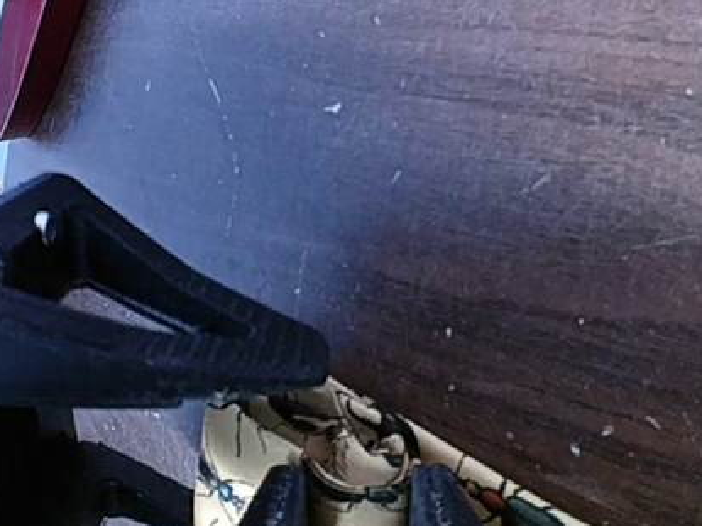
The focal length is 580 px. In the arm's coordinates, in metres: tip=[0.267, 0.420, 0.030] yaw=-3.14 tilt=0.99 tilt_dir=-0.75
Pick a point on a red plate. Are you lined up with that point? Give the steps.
Red plate: at (26, 75)
Spot straight below the gripper: (356, 491)
Offset right in the image ≈ -0.297 m
Offset up in the image ≈ 0.176 m
Image right, in the arm's axes = (cos(yaw), sin(yaw)) = (cos(-3.14), sin(-3.14)) = (-1.000, -0.002)
Image up, in the arm's axes = (-sin(yaw), cos(yaw)) = (0.002, -1.000)
Move = offset right × image right + offset up × image up = -0.297 × (-1.000, -0.002) + 0.176 × (0.002, -1.000) = (0.297, -0.175) m
Target = tip + move = (0.267, 0.420) + (0.297, -0.175) = (0.564, 0.245) m
Length of the move = √(0.297² + (-0.175)²) = 0.345 m
Lined up (within 0.02 m)? 0.345 ≥ 0.02, so no
